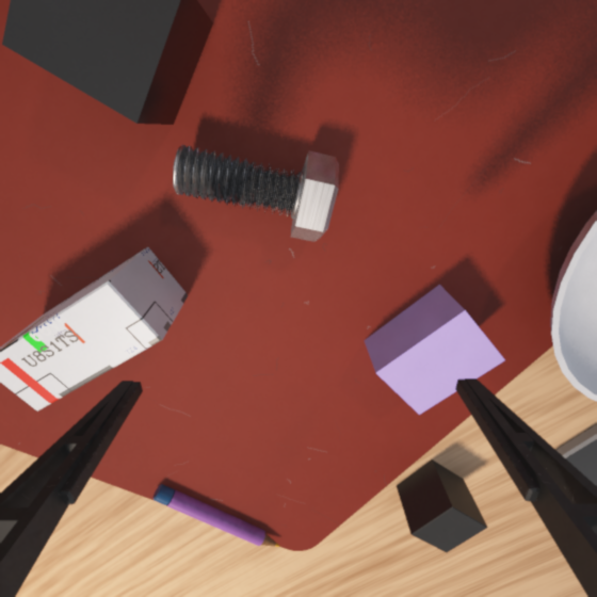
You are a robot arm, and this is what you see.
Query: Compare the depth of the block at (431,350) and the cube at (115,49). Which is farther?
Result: The block.
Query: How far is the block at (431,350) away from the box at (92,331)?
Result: 15.0cm.
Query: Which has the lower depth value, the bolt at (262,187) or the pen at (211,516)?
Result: The bolt.
